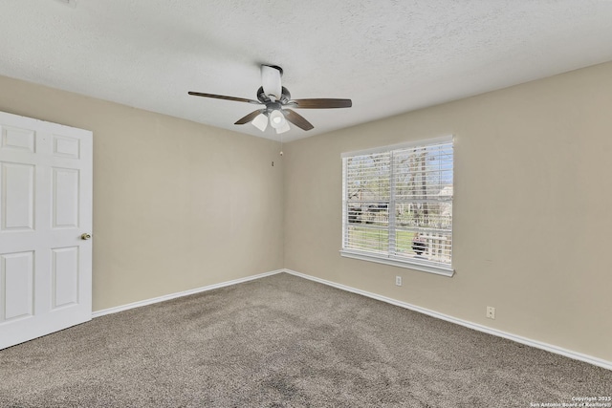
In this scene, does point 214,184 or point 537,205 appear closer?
point 537,205

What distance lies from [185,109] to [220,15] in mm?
1967

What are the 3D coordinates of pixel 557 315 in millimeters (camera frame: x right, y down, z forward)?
(2260, 1003, 2367)

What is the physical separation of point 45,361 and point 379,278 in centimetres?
353

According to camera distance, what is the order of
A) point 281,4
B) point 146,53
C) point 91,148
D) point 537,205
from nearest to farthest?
point 281,4 < point 146,53 < point 537,205 < point 91,148

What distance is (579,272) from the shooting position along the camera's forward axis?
7.46ft

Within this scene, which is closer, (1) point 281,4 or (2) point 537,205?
(1) point 281,4

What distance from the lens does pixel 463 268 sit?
9.61 feet

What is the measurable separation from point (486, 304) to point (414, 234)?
3.39ft

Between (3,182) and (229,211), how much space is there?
8.04 feet

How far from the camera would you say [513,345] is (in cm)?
248

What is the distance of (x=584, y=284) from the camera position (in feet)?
7.39

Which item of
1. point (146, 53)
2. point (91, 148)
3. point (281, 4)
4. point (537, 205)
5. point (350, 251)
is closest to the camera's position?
point (281, 4)

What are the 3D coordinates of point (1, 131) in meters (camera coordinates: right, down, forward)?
(-2.75, -0.66, 2.38)

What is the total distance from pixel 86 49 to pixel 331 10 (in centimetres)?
192

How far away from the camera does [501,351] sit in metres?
2.38

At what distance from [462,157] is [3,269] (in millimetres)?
4661

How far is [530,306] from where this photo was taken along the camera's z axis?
8.24 feet

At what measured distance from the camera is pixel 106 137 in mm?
3133

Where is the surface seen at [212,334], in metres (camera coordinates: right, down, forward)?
(-0.94, 1.32, 2.65)

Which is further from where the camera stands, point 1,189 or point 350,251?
point 350,251

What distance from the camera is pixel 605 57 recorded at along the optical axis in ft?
6.95

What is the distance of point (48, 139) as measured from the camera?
264 centimetres
